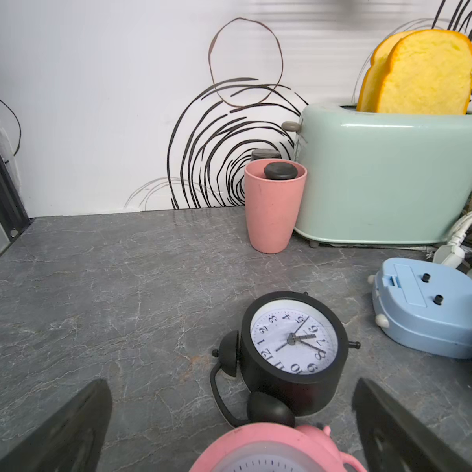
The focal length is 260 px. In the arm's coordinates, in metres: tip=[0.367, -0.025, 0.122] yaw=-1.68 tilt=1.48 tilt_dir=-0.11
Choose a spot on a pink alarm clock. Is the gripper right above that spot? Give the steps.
Pink alarm clock: at (260, 446)
Spot straight below the gripper: below the image
Error right in the image: about 0.017 m
Error up in the image: about 0.019 m
Image right, in the arm's axes = (cos(yaw), sin(yaw)) = (cos(-1.68), sin(-1.68)) = (-0.109, -0.994)
Image up, in the arm's axes = (-sin(yaw), cos(yaw)) = (0.994, -0.109)
Move = error right * image right + error up * image up = 0.017 * (-0.109, -0.994) + 0.019 * (0.994, -0.109) = (0.017, -0.019) m
Goal = tip + move = (0.367, -0.025) + (0.017, -0.019) = (0.384, -0.044) m
Length of the move = sqrt(0.017^2 + (-0.019)^2) = 0.025 m
Lined up (within 0.02 m)? 0.025 >= 0.02, so no
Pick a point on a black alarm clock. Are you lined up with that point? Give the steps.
Black alarm clock: at (289, 349)
Spot straight below the gripper: below the image
Error right in the image: about 0.046 m
Error up in the image: about 0.084 m
Image right, in the arm's axes = (cos(yaw), sin(yaw)) = (cos(-1.68), sin(-1.68)) = (-0.109, -0.994)
Image up, in the arm's axes = (-sin(yaw), cos(yaw)) = (0.994, -0.109)
Move = error right * image right + error up * image up = 0.046 * (-0.109, -0.994) + 0.084 * (0.994, -0.109) = (0.078, -0.055) m
Goal = tip + move = (0.367, -0.025) + (0.078, -0.055) = (0.445, -0.080) m
Length of the move = sqrt(0.078^2 + (-0.055)^2) = 0.095 m
Lined up (within 0.02 m)? 0.095 >= 0.02, so no
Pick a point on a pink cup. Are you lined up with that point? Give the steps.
Pink cup: at (273, 197)
Spot straight below the gripper: below the image
Error right in the image: about 0.047 m
Error up in the image: about 0.232 m
Image right, in the arm's axes = (cos(yaw), sin(yaw)) = (cos(-1.68), sin(-1.68)) = (-0.109, -0.994)
Image up, in the arm's axes = (-sin(yaw), cos(yaw)) = (0.994, -0.109)
Move = error right * image right + error up * image up = 0.047 * (-0.109, -0.994) + 0.232 * (0.994, -0.109) = (0.225, -0.072) m
Goal = tip + move = (0.367, -0.025) + (0.225, -0.072) = (0.592, -0.097) m
Length of the move = sqrt(0.225^2 + (-0.072)^2) = 0.236 m
Lined up (within 0.02 m)? 0.236 >= 0.02, so no
